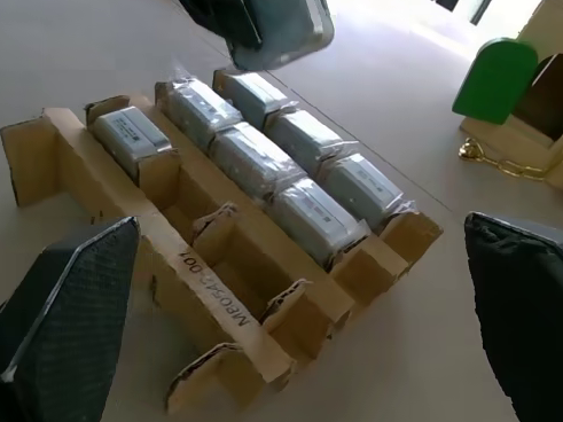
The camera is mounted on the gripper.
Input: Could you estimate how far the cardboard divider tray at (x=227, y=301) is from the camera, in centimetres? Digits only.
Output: 19.7
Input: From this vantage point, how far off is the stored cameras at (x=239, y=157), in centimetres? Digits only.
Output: 24.7
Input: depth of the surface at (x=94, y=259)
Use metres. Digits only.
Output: 0.078
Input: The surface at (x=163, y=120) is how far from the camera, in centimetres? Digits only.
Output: 26.6
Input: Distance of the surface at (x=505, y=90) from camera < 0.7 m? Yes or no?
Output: yes
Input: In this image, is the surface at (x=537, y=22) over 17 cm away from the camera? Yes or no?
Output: yes
